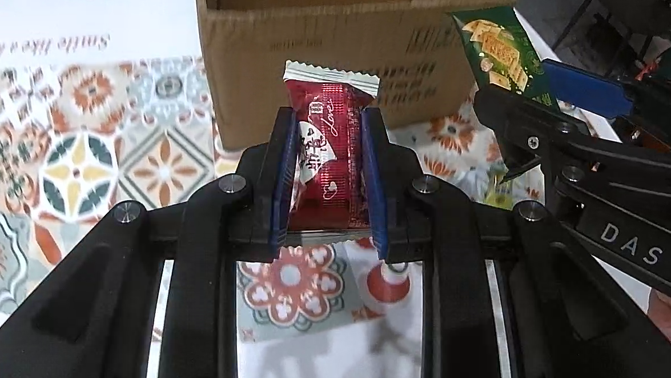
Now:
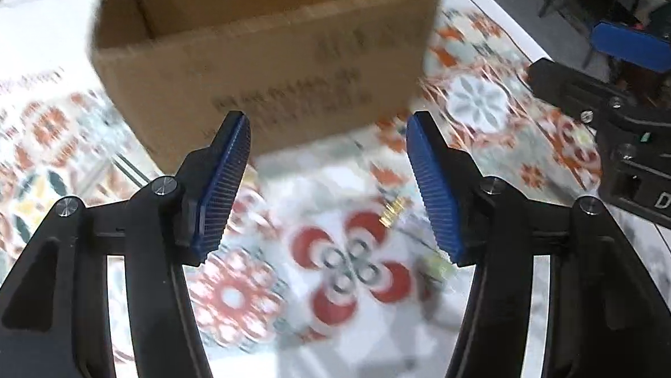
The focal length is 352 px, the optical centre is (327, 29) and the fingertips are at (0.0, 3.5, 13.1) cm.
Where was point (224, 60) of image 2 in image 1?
[330, 37]
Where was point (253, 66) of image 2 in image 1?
[354, 47]
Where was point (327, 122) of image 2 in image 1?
[394, 112]
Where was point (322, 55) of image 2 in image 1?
[412, 45]
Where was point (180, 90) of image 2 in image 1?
[279, 62]
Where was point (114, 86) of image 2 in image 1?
[217, 48]
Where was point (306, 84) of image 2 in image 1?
[391, 72]
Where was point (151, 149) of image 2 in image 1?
[225, 121]
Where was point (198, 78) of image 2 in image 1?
[300, 52]
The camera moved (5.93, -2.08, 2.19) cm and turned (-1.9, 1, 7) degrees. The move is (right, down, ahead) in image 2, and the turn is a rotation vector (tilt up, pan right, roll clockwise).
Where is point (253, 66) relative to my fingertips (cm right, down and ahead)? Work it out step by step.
Match in image 1: (354, 47)
Lens distortion: small
Corrected for the turn = (354, 47) rotated by (1.9, -1, -7) degrees = (349, 32)
Disparity in x = 349 − 253 = 96 px
Pixels from centre = 349 − 327 = 22 px
Depth = (focal length × move right − pixels from centre × move ahead) / disparity = (352 × 5.93 − 22 × 2.19) / 96 = (2087.36 − 48.18) / 96 = 2039.18 / 96 = 21.2 cm
Right of the camera = (x − centre x) × depth / focal length = (253 − 327) × 21.2 / 352 = -4.5 cm
Down from the camera = (y − centre y) × depth / focal length = (66 − 29) × 21.2 / 352 = 2.2 cm
From the fingertips = (right, down, depth) − fingertips = (-4.5, 2.2, 21.2) − (0.0, 3.5, 13.1) = (-4.5, -1.3, 8.1) cm
Between the fingers? no
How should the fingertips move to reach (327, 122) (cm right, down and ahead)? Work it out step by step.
Match in image 1: (394, 112)
Lens distortion: small
Corrected for the turn = (394, 112) rotated by (1.9, -1, -7) degrees = (396, 91)
Disparity in x = 396 − 327 = 69 px
Pixels from centre = 396 − 327 = 69 px
Depth = (focal length × move right − pixels from centre × move ahead) / disparity = (352 × 5.93 − 69 × 2.19) / 69 = (2087.36 − 151.11) / 69 = 1936.25 / 69 = 28.1 cm
Right of the camera ≈ 0.0 cm
Down from the camera ≈ 7.6 cm
From the fingertips = (right, down, depth) − fingertips = (0.0, 7.6, 28.1) − (0.0, 3.5, 13.1) = (0.0, 4.1, 15.0) cm
Between the fingers? no
